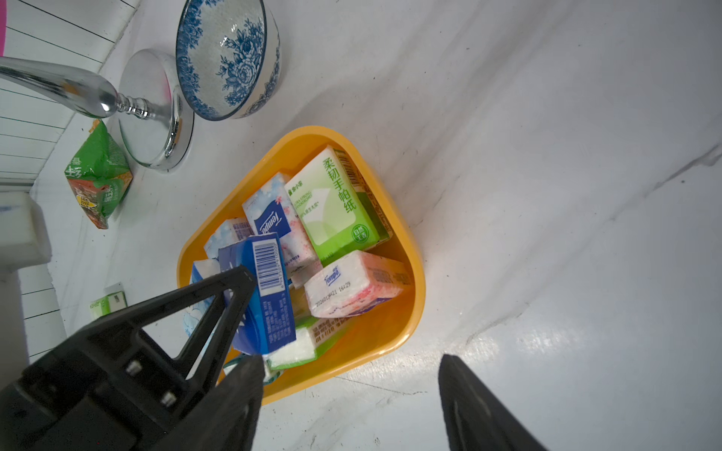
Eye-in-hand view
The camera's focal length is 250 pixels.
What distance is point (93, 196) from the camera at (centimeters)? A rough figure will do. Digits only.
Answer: 37
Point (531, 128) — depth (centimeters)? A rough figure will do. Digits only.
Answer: 18
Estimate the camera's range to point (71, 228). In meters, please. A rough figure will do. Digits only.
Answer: 0.54
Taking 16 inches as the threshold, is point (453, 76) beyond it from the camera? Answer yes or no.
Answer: no
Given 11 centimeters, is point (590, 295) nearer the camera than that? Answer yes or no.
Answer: no
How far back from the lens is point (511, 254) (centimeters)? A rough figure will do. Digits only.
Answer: 19
